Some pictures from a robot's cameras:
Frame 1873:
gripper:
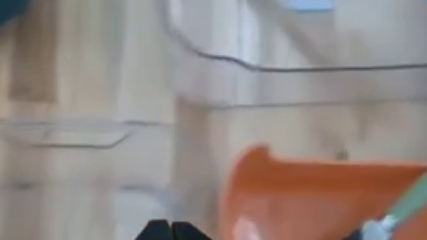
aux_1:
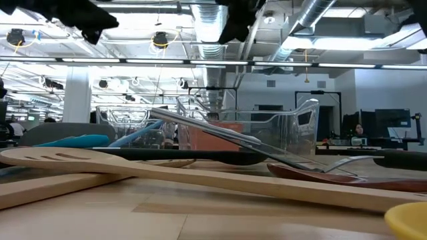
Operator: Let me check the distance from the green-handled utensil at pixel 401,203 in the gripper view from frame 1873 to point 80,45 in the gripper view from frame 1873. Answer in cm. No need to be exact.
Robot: About 26 cm apart.
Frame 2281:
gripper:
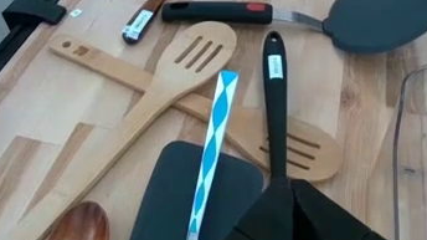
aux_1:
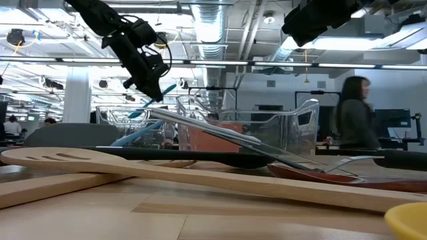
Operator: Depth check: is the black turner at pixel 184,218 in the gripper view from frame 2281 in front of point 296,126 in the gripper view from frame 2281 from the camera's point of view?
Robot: Yes
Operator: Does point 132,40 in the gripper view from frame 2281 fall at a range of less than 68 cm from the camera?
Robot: Yes
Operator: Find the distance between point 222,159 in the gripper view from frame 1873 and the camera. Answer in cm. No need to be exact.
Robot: Estimated at 39 cm.
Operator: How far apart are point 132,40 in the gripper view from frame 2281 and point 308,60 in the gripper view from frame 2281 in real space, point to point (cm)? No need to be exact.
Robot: It's about 18 cm.
